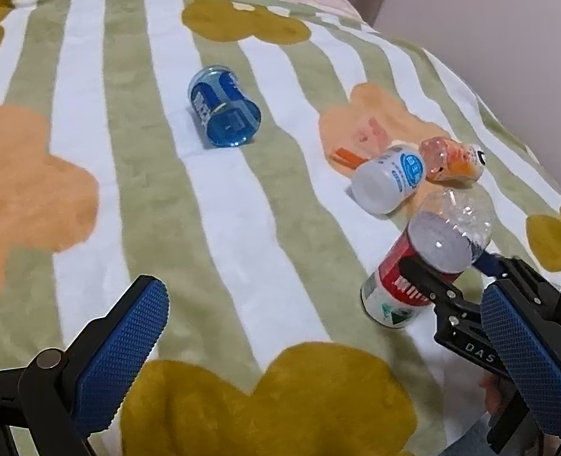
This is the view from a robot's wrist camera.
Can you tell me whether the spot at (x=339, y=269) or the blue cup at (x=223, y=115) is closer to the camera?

The spot at (x=339, y=269), by the look of it.

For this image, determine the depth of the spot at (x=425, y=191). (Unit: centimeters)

Depth: 45.2 centimeters.

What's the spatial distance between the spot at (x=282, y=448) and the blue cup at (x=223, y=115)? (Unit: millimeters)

Around 326 millimeters.

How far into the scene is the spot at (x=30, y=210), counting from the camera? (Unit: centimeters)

Somewhere near 27.6 centimeters.

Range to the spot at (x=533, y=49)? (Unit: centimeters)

About 67.0 centimeters.

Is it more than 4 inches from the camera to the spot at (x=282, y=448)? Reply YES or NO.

YES

